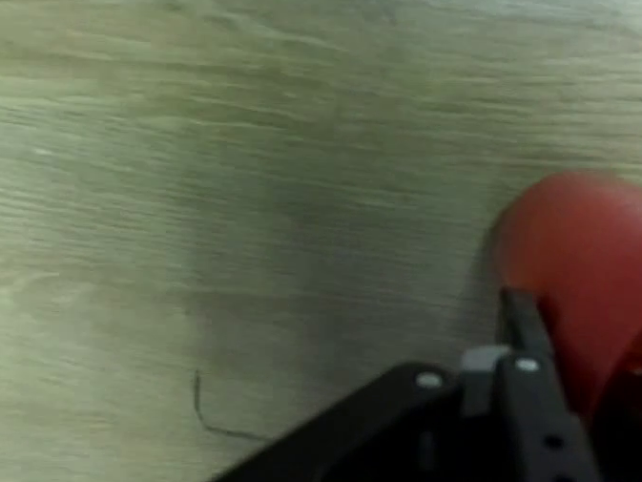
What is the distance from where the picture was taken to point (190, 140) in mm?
256

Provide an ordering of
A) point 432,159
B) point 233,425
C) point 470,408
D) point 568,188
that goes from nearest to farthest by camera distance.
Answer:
point 470,408, point 568,188, point 432,159, point 233,425

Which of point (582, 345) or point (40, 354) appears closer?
point (582, 345)

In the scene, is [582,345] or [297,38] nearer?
[582,345]

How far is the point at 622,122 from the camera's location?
8.92 inches

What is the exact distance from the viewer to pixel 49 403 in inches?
12.06

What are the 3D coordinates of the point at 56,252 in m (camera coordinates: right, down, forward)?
(-0.100, 0.005, 0.280)

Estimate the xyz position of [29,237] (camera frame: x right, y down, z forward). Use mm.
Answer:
(-109, -1, 280)

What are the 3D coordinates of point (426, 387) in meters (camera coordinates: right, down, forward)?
(0.018, 0.025, 0.115)

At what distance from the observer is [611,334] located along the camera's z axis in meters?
0.125

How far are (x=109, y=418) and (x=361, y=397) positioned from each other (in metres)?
0.217

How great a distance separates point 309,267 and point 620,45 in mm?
132

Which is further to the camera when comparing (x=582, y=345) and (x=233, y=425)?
(x=233, y=425)

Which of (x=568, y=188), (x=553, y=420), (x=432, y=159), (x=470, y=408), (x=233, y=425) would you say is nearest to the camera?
(x=553, y=420)

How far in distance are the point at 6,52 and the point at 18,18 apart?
1.3 cm

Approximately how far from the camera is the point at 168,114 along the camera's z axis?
254 millimetres

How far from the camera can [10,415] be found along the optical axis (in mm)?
311

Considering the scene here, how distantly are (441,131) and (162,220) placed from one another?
0.353 feet

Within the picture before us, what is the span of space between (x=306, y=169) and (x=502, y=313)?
0.112 meters

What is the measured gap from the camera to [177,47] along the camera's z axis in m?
0.245

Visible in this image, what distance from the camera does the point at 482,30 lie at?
225 millimetres

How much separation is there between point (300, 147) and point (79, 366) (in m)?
0.133

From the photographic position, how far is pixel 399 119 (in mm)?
240
